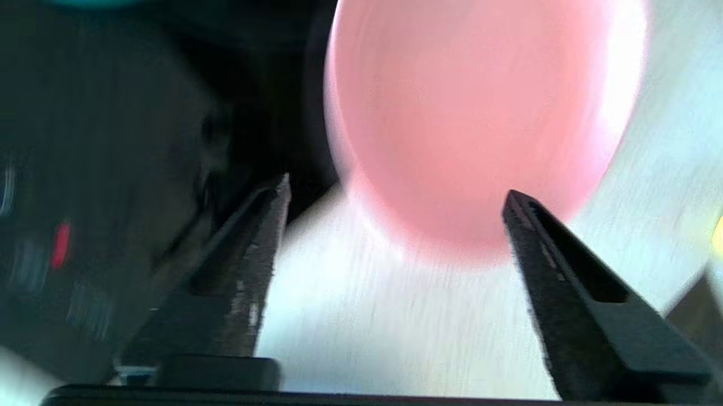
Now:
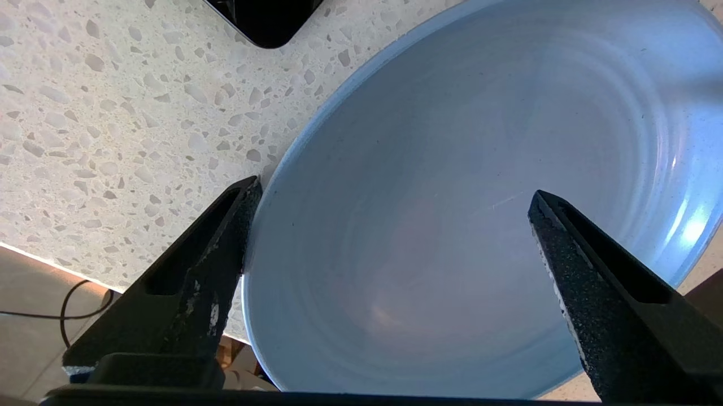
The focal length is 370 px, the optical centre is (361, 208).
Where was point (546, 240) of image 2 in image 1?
on the gripper
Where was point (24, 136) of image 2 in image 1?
out of view
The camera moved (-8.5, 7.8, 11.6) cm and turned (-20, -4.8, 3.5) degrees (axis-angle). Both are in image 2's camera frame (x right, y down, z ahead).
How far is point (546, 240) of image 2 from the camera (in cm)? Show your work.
Same point in image 1: it moves with the camera, so can't triangulate
Estimated depth ≈ 11.1 cm
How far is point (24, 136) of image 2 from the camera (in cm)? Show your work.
Same point in image 1: out of view, so can't triangulate
Estimated depth ≈ 10.4 cm
